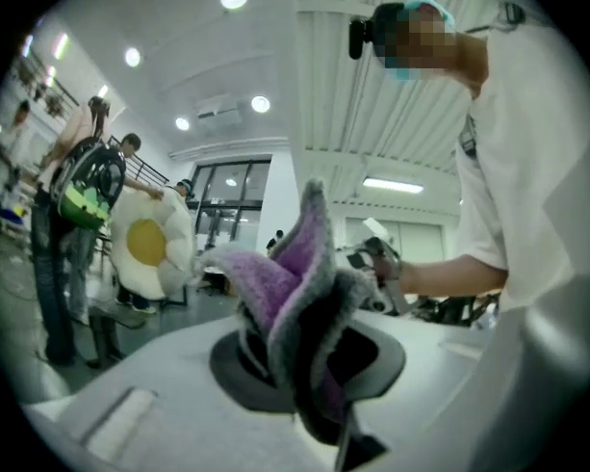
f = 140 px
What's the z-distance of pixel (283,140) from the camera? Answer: about 170.8 in
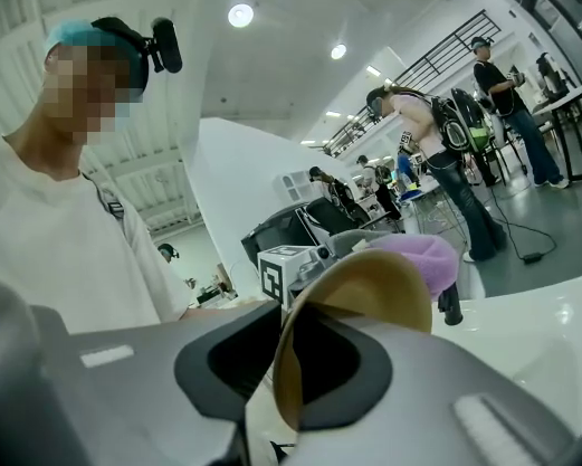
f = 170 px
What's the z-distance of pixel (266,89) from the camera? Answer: about 178.6 in
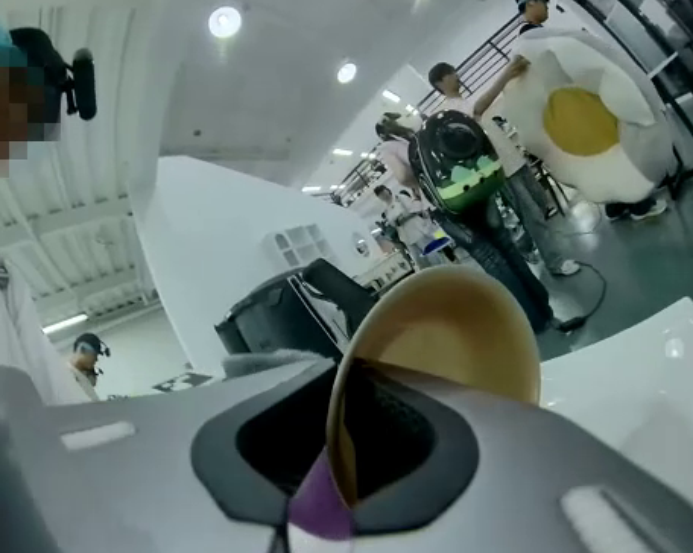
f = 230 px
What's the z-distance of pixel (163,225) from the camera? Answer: about 60.6 in
